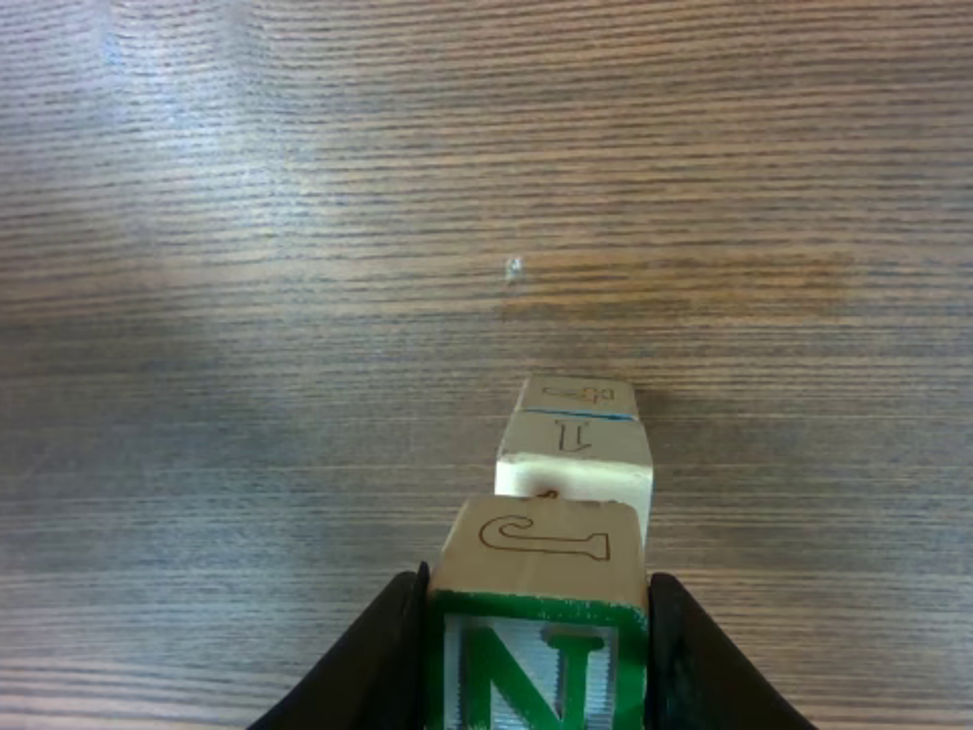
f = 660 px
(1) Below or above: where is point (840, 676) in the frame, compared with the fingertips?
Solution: In the frame, point (840, 676) is below the fingertips.
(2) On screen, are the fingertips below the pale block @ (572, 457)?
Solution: Yes.
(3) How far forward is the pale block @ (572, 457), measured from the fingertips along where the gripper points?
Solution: 38 mm more.
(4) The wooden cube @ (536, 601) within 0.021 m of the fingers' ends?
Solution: Yes.
